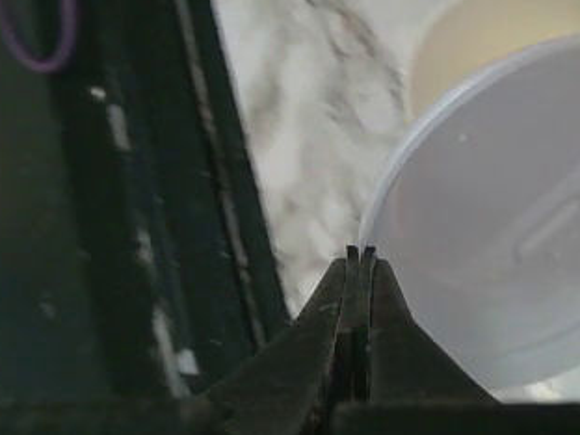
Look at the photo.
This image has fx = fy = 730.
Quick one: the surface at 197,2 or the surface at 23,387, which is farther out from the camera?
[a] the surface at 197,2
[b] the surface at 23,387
b
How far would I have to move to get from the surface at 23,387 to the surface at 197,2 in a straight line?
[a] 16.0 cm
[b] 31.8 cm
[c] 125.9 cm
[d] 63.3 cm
b
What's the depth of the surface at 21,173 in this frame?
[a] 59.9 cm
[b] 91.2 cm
a
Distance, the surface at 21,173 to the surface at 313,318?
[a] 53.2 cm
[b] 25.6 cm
a
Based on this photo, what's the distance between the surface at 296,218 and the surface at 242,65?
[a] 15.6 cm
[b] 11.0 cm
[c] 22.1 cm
b
